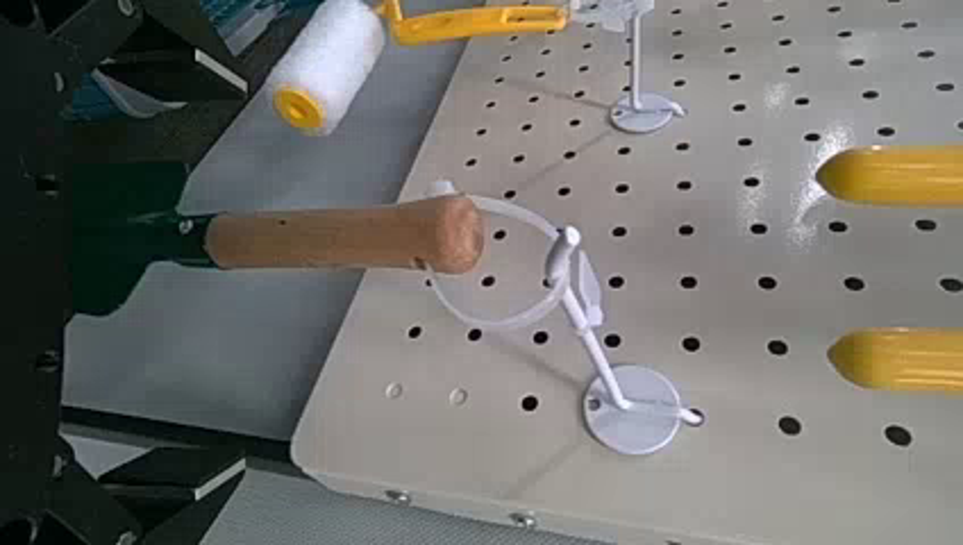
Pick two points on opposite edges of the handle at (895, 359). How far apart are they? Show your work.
True size ≈ 1.0 cm
Endpoints: (895, 330), (895, 389)
Size in the image = 389 - 330 = 59 px
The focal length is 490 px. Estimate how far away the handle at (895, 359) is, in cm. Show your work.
Distance = focal length · true size / size in the image = 490 · 1.0 / 59 = 8.3 cm
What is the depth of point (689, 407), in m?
0.17
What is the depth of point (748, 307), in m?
0.19
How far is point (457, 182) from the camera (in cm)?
28.1
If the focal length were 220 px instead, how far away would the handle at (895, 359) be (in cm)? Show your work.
Distance = focal length · true size / size in the image = 220 · 1.0 / 59 = 3.7 cm
